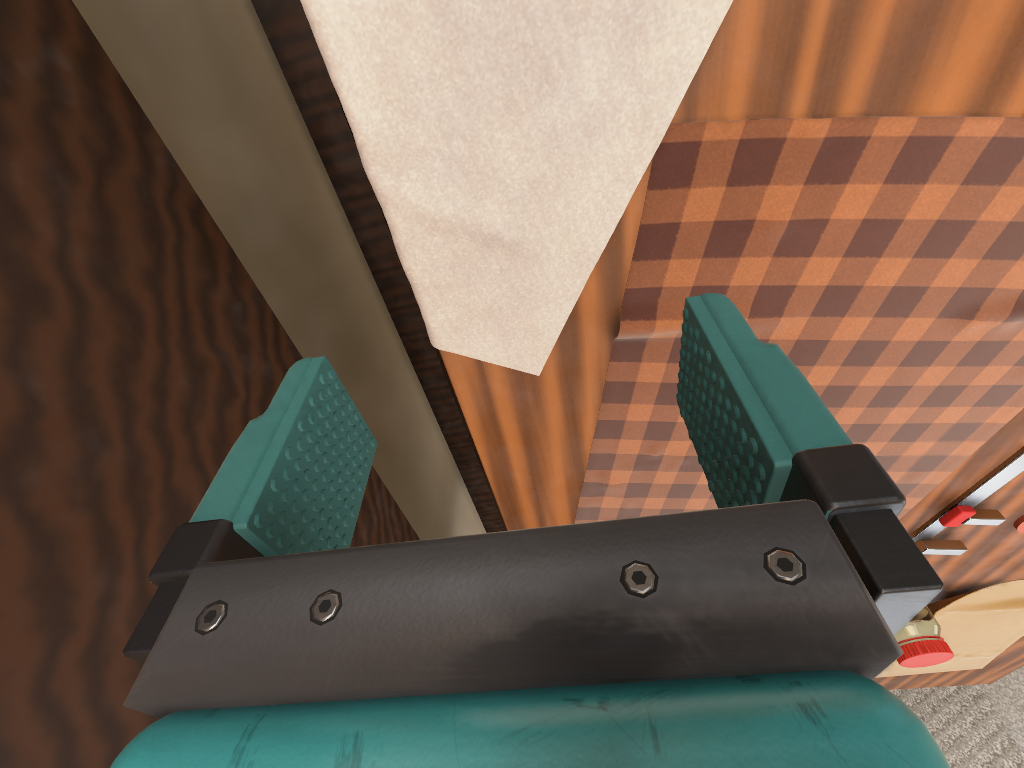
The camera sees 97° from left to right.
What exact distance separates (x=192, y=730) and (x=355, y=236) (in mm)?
1097

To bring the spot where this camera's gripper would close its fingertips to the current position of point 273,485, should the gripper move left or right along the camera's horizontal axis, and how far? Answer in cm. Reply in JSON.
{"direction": "left", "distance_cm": 4.9}

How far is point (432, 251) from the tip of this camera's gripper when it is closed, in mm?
210

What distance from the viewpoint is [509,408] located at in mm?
419

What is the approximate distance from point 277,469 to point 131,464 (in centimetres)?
23.9

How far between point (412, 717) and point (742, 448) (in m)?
0.071

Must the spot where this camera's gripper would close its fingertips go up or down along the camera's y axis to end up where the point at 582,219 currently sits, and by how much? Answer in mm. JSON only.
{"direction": "up", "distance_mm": 107}

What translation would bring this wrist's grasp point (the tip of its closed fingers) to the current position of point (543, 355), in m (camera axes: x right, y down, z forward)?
(0.027, -0.022, 0.244)

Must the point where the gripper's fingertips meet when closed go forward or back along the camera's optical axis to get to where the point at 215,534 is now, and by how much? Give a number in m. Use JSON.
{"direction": "back", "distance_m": 0.047}

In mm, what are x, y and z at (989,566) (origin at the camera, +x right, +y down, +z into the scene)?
(674, 258, 643)

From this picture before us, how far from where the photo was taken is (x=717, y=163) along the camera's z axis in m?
0.277

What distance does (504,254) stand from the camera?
1.034 feet

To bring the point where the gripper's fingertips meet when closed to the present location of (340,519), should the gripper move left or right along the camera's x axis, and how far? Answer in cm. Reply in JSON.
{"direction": "left", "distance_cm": 4.5}

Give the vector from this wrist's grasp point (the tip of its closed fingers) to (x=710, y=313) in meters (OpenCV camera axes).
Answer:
(0.047, -0.015, -0.026)

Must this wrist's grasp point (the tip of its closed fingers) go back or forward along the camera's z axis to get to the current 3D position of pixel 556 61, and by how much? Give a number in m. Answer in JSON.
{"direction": "forward", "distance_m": 0.110}

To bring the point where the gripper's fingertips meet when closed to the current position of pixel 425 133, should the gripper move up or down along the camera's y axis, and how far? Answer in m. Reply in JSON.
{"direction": "up", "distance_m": 0.144}

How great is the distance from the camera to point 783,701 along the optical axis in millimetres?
47

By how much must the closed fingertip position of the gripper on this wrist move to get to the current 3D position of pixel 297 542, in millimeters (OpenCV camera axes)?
(-47, 36, -30)

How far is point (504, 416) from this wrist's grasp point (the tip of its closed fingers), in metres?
0.297

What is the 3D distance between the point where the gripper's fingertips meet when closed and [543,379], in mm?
266
